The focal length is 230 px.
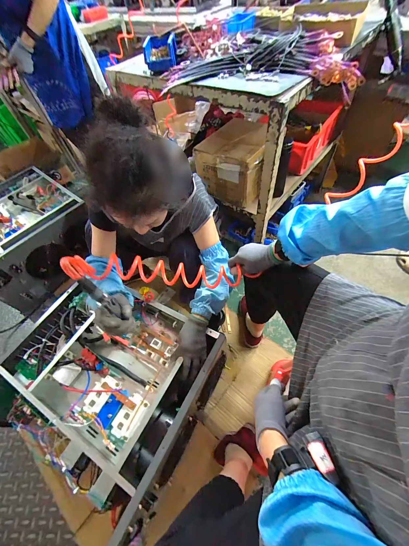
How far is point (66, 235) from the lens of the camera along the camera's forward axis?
44.79 inches

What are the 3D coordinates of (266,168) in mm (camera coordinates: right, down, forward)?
(198, -331, 725)

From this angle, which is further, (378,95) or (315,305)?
(378,95)

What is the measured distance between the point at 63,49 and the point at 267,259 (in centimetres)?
123.3

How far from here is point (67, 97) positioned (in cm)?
112.8

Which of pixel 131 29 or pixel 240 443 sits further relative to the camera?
pixel 131 29

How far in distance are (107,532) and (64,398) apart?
43.2cm

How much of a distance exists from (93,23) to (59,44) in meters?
0.83

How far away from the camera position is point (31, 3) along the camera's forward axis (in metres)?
0.85

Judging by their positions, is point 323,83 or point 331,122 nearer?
point 323,83

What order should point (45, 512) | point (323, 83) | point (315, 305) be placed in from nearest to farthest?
point (315, 305) → point (323, 83) → point (45, 512)

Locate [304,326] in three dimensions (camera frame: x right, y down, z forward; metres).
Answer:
(0.216, 0.116, 0.491)

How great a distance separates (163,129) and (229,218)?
732mm

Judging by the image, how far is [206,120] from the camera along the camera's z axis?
1.03m

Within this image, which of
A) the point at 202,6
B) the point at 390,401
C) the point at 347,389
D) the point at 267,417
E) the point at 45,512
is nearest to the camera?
the point at 390,401

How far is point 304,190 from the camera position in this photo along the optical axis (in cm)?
131.5

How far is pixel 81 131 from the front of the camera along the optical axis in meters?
1.32

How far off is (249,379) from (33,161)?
184.7 cm

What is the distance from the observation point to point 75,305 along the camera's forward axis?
814mm

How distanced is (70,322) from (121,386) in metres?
0.29

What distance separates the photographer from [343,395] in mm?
299

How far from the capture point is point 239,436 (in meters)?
0.70

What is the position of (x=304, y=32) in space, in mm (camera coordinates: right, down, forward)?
(297, -711, 675)
